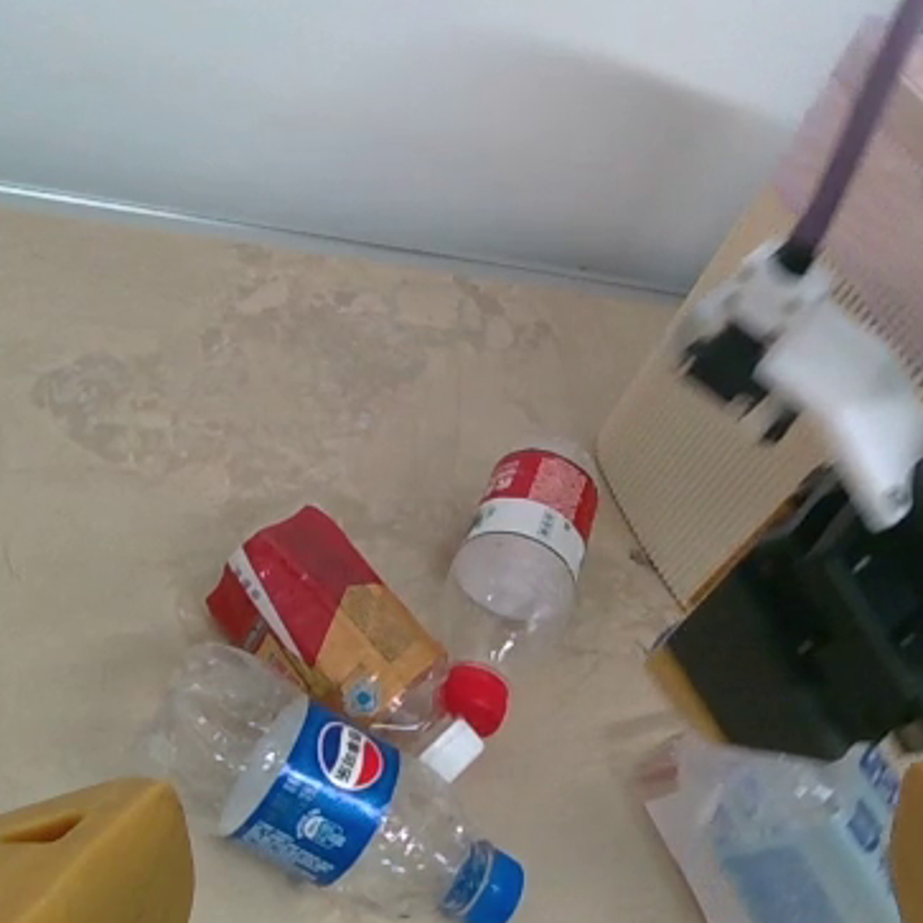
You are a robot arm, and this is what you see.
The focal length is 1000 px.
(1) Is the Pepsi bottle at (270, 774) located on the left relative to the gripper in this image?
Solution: Yep
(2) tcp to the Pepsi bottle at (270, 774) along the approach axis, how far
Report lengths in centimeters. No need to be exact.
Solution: 19 cm
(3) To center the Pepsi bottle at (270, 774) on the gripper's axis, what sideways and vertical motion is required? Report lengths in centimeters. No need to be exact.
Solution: 9 cm to the left, 18 cm down
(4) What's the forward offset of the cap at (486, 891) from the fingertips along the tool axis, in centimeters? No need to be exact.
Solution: 20 cm
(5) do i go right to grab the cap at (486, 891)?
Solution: Nope
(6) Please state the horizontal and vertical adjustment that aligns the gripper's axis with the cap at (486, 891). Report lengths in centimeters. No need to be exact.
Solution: 2 cm to the left, 25 cm down
